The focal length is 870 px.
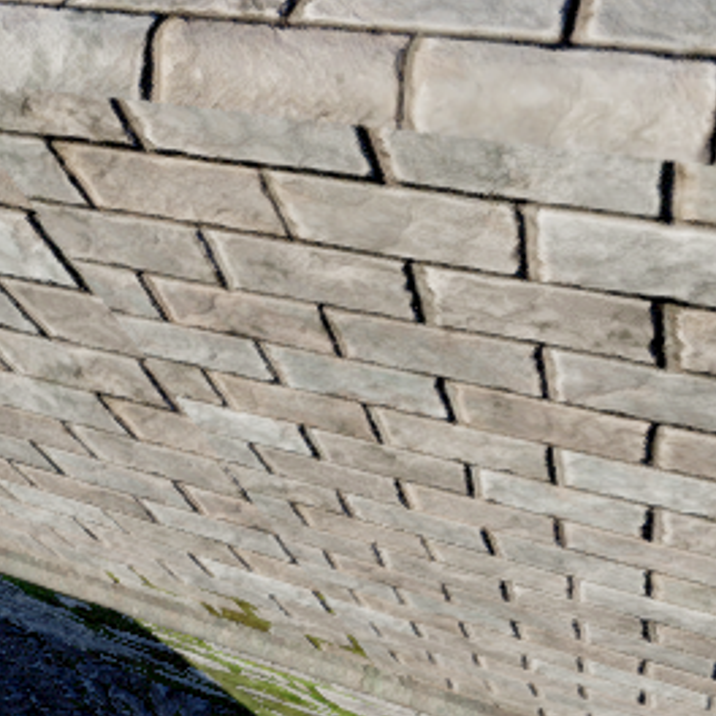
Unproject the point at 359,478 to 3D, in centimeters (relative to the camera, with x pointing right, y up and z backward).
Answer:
(1, -19, -162)

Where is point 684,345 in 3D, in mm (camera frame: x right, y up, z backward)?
(349, 17, -915)

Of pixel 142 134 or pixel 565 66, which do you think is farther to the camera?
pixel 142 134

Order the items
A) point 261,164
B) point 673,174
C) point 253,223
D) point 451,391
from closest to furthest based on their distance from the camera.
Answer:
point 673,174 → point 261,164 → point 253,223 → point 451,391

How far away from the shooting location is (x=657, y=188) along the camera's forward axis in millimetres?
724

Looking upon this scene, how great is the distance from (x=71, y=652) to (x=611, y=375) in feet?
36.3

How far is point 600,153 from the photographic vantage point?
0.71 m

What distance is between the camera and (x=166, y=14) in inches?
34.6

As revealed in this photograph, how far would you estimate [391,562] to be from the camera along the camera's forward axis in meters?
1.98

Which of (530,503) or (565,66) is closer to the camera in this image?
(565,66)

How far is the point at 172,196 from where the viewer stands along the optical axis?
1029mm

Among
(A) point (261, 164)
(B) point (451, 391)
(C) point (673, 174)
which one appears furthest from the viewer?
(B) point (451, 391)

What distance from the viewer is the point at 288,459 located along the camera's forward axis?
1.66 meters

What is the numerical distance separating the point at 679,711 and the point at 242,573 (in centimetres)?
114

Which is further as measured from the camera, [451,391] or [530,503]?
[530,503]

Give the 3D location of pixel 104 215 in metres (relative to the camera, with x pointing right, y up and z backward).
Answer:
(-0.32, 0.19, -1.13)

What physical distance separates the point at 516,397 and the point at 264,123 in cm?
51

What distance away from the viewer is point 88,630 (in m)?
9.33

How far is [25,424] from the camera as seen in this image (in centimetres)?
208

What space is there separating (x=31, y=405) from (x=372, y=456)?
824mm

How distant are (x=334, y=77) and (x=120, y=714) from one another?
12.2 metres

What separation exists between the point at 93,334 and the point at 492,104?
0.94 m

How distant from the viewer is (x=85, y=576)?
3425 millimetres
